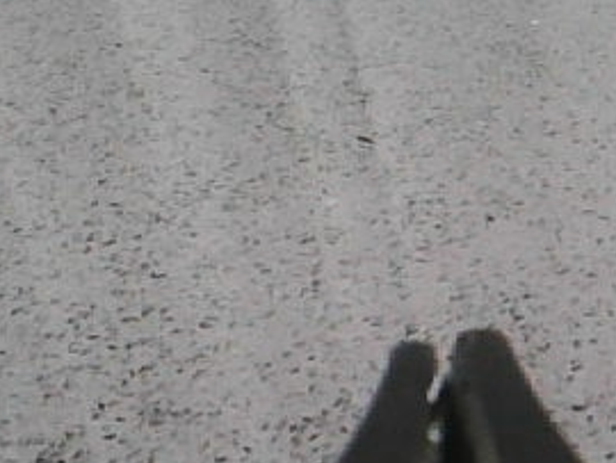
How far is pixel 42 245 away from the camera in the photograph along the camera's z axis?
0.995 feet

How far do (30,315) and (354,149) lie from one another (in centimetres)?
10.0

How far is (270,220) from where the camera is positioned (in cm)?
29.9

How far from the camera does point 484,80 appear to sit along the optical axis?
0.353 meters

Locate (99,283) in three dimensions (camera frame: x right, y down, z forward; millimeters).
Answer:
(-50, 12, 285)

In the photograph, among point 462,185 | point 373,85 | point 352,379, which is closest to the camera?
point 352,379

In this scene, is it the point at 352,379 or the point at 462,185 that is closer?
the point at 352,379

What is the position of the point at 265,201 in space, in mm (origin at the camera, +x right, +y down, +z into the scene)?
(-11, -8, 307)

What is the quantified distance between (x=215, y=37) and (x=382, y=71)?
72 mm

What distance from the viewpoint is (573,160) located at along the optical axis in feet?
1.000

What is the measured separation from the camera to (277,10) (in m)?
0.424

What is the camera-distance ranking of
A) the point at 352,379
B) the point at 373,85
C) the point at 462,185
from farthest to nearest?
the point at 373,85 > the point at 462,185 > the point at 352,379

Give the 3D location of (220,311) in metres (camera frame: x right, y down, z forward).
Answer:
(-0.020, 0.018, 0.269)

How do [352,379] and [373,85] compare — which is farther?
[373,85]

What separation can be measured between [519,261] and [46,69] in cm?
20.2

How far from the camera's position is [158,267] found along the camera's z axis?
0.942 feet

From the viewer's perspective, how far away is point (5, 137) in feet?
1.176

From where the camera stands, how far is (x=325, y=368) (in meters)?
0.247

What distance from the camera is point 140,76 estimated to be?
15.17 inches

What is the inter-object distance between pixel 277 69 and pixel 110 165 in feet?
0.237

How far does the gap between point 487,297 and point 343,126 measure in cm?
9.7
